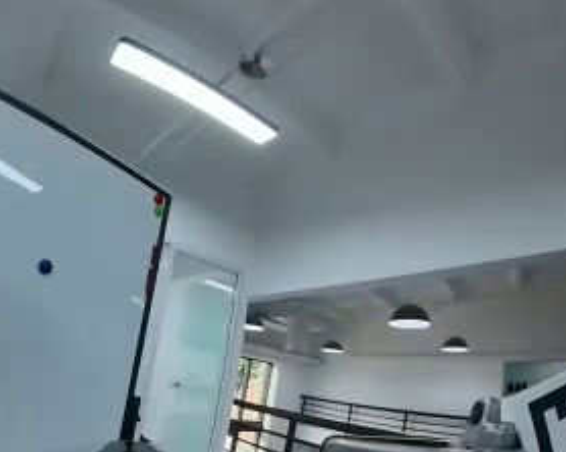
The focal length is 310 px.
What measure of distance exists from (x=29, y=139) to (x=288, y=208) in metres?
3.250

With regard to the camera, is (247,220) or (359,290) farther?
(247,220)

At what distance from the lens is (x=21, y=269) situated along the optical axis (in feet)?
1.383

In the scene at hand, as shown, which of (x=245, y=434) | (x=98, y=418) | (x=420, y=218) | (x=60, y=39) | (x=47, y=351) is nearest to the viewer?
(x=47, y=351)

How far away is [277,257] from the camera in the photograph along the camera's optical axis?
140.46 inches

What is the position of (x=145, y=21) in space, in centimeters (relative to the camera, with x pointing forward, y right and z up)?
(203.7, -85.9, 159.3)

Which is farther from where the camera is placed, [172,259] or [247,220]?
[247,220]

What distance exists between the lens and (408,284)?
2.886m

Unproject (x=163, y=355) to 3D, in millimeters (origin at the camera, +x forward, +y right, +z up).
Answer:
(2590, -1059, -1225)

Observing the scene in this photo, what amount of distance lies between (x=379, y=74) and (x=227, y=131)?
4.783ft

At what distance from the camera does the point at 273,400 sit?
4541 millimetres

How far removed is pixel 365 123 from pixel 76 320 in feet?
10.581

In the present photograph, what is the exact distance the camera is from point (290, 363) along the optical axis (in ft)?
16.238

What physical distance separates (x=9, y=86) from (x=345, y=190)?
3.335 m

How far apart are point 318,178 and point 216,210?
1156 mm

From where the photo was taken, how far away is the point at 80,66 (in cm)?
213.8

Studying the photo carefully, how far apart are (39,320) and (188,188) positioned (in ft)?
9.653

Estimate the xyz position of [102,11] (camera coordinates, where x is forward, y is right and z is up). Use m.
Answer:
(1.856, -1.117, 1.673)

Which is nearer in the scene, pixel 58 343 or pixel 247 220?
pixel 58 343

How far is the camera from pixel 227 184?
367.7cm

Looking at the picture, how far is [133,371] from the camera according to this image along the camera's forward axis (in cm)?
61.5

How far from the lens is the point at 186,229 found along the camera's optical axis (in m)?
3.017

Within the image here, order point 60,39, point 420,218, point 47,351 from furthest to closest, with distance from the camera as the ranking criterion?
point 420,218, point 60,39, point 47,351
